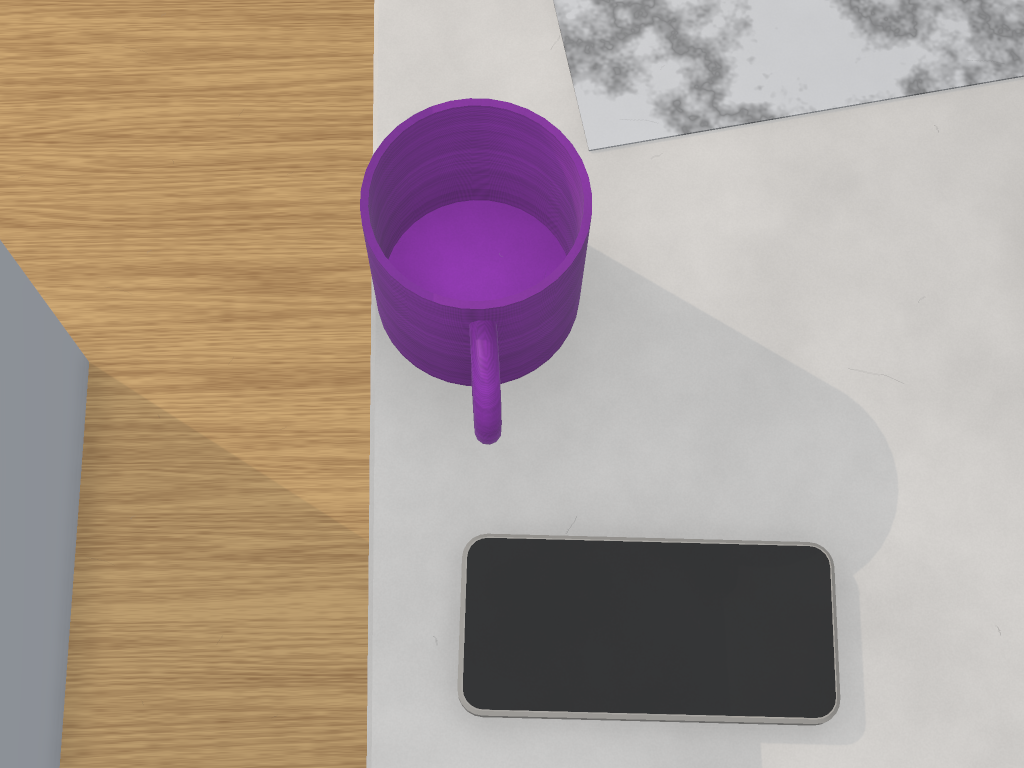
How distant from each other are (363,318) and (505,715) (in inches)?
42.00

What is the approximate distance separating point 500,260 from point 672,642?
169 mm

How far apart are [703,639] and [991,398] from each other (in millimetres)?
156

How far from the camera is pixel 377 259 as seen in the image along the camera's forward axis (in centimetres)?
54.4

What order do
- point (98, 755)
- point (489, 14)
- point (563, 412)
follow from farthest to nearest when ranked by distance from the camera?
point (98, 755) > point (489, 14) > point (563, 412)

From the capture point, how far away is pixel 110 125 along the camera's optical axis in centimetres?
167.6

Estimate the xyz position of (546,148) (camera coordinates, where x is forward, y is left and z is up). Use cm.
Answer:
(57.5, -1.3, 8.8)

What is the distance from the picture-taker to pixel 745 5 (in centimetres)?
67.4

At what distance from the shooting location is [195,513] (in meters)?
1.54

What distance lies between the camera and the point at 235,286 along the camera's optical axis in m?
1.62

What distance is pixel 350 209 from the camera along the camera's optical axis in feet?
5.40

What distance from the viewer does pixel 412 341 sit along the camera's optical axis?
0.59 m

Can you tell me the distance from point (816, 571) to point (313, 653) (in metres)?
0.98

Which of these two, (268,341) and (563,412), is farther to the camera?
(268,341)

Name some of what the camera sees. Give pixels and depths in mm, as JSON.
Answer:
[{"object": "mug", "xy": [477, 239], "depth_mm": 633}]

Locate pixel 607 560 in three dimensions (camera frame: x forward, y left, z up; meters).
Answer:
(0.586, -0.036, -0.067)

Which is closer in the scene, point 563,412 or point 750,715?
point 750,715

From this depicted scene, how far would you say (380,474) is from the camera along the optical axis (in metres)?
0.60
